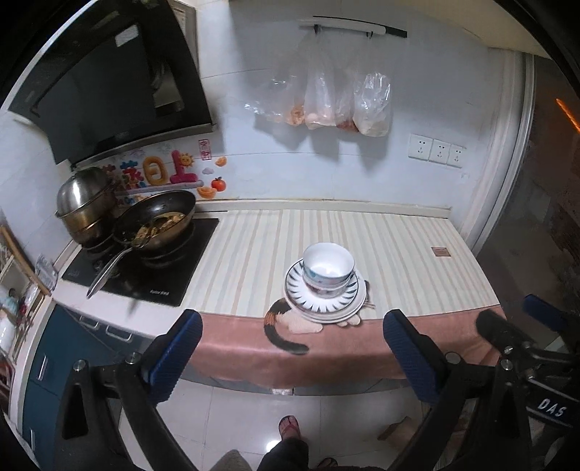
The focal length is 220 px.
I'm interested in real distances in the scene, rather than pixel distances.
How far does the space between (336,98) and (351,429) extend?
54.61 inches

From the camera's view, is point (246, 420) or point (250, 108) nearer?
point (250, 108)

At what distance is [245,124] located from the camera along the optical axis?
64.1cm

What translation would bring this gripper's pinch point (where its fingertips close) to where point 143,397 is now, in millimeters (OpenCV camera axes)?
(-48, 14, -83)

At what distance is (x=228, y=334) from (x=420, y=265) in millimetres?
596

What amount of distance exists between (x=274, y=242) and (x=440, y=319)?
0.552m

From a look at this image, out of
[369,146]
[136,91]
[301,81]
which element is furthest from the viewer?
[369,146]

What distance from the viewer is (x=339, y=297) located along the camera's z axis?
0.515 meters

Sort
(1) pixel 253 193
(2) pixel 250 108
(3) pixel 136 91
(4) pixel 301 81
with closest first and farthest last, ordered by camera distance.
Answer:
1. (3) pixel 136 91
2. (4) pixel 301 81
3. (2) pixel 250 108
4. (1) pixel 253 193

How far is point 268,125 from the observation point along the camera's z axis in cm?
64.5

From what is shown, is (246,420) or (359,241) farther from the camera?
(246,420)

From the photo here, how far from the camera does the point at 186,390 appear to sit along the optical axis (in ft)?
3.147

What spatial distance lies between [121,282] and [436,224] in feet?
3.964

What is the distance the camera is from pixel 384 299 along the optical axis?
1.771 ft

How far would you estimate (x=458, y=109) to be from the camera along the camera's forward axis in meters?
0.513

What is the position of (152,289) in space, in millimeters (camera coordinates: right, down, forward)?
(-409, 127, 558)

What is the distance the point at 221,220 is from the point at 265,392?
2.800ft

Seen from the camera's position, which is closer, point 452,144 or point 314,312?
point 314,312

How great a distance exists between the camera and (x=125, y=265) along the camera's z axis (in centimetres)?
62.2

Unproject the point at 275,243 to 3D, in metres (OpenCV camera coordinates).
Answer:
(-0.050, -0.009, 0.704)

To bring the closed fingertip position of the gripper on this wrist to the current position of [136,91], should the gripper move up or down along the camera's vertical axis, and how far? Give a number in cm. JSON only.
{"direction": "up", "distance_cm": 42.2}

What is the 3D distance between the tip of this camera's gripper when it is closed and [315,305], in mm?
389

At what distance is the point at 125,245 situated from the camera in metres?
0.500

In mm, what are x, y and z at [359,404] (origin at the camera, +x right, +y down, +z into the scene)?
(358, 833, 913)

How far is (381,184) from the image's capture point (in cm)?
76.5

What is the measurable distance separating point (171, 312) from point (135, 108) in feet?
1.813

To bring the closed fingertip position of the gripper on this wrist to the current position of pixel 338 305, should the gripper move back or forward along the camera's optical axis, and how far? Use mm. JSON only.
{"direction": "forward", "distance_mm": 371}
